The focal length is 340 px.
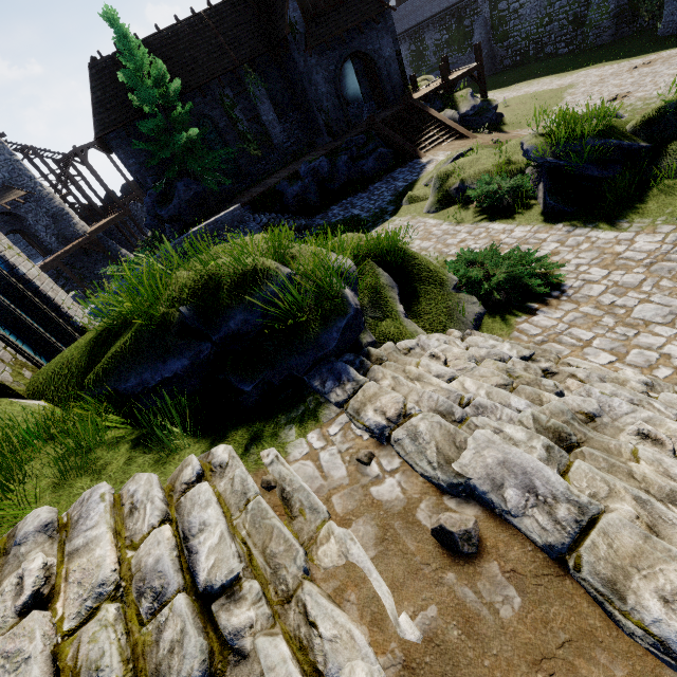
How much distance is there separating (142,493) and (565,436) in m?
3.73

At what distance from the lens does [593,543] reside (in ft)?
6.83

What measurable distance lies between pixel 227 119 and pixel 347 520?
2579 cm

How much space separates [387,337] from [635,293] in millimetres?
4240

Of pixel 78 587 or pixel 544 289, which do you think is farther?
pixel 544 289

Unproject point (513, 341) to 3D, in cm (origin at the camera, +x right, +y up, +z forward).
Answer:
(283, -4, 547)

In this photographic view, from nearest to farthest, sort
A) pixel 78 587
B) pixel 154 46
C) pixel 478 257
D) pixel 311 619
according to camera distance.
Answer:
pixel 311 619 → pixel 78 587 → pixel 478 257 → pixel 154 46

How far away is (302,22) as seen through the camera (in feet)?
63.1

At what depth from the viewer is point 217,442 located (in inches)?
153

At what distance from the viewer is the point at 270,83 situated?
22.2 meters

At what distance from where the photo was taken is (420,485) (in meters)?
2.83

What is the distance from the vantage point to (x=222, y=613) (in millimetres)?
2090

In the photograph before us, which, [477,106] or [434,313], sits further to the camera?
[477,106]

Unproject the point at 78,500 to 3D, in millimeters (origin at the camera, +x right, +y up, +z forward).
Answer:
(-2251, -1407, 2934)

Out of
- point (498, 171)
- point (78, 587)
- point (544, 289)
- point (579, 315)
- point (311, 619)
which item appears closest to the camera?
point (311, 619)

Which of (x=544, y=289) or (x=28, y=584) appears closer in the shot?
(x=28, y=584)

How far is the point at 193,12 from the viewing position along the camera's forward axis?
20.5m

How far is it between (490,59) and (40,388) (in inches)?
2073

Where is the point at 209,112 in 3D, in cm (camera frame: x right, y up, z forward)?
(-812, 1427, 2139)

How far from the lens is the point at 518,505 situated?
94.0 inches

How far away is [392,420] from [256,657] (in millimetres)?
2013

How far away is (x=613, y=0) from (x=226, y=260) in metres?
43.3

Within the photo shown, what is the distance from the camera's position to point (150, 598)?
7.18 ft
